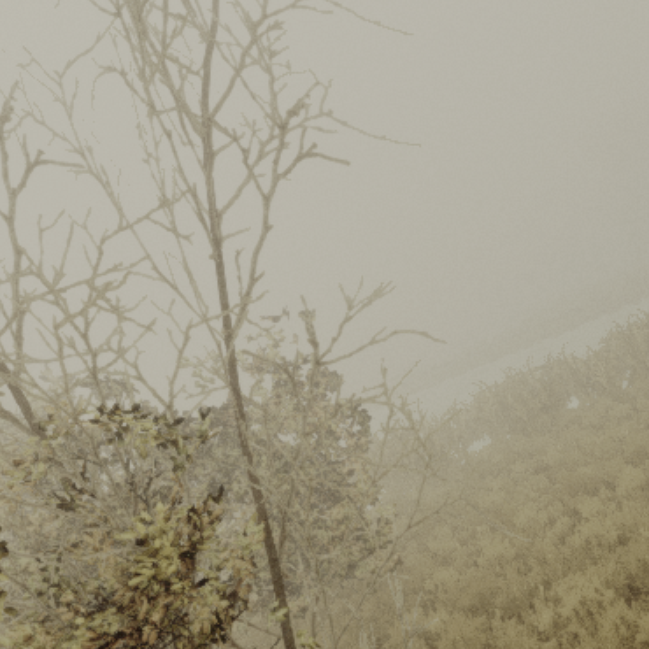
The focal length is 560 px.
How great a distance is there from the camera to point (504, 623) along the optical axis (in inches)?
278

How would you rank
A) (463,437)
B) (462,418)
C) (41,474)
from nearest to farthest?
(41,474), (463,437), (462,418)

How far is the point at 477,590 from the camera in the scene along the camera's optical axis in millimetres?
7875

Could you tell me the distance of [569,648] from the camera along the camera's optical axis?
19.4ft

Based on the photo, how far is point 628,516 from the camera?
775 cm

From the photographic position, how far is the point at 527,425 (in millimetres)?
15519

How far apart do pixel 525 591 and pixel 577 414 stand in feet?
25.7

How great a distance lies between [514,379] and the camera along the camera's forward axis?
61.5ft

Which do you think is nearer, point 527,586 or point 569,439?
point 527,586

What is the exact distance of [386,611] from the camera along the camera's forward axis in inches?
344

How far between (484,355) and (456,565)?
112ft

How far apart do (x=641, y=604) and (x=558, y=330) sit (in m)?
34.3

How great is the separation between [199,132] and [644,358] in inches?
571

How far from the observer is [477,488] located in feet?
41.7

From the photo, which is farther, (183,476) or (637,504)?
(637,504)

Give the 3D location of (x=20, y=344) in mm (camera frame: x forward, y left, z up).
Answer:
(4469, 2176, -154)

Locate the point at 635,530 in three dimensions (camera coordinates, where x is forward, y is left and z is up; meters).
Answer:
(7.50, -4.49, -2.98)

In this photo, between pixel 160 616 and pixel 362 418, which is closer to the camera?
pixel 160 616

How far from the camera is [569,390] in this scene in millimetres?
16974

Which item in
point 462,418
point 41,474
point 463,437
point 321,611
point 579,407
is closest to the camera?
point 41,474

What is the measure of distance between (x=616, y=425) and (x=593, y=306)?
29.2 meters
